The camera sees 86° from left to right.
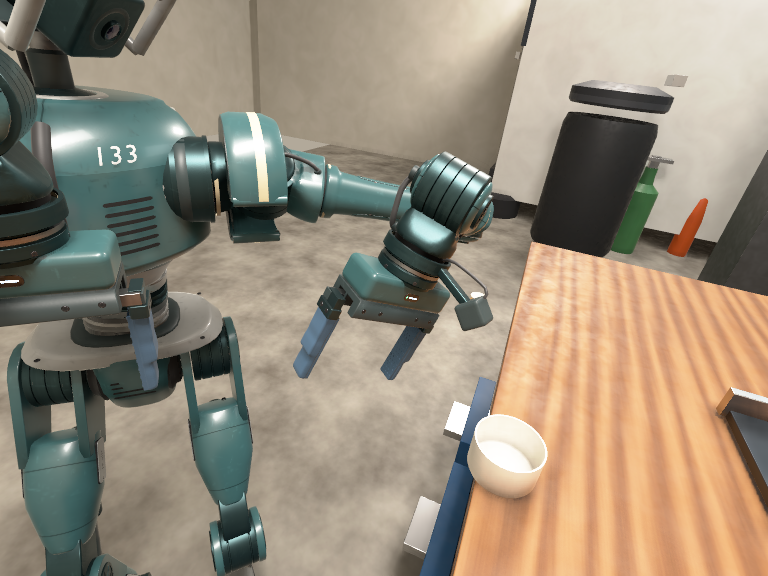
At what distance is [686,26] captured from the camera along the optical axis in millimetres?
3297

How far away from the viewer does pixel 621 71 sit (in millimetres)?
3571

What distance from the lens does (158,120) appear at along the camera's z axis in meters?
0.505

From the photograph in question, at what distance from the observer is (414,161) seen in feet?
21.367

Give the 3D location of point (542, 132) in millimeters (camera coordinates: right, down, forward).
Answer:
(1546, -1517, 3994)

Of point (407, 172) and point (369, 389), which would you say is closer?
point (369, 389)

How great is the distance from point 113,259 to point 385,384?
5.781 ft

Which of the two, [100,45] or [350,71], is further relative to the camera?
[350,71]

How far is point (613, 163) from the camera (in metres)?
2.996

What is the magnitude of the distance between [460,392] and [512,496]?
145.0 cm

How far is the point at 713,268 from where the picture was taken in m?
2.633

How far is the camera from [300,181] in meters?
0.571

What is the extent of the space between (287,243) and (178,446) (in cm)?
196.2

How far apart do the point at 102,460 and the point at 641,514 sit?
2.926 feet

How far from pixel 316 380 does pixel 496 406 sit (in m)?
1.350

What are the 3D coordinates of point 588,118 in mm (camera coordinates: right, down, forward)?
(1493, -1237, 2988)

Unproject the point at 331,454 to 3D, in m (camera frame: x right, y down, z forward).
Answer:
(-0.204, 0.647, 1.591)

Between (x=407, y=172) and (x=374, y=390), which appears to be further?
(x=407, y=172)

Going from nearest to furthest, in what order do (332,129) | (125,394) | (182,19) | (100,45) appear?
(100,45) → (125,394) → (182,19) → (332,129)

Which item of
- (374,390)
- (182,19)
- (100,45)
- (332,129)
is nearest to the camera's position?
(100,45)

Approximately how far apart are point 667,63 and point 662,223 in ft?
4.564

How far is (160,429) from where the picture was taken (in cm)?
160.7

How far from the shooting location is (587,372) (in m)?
0.826
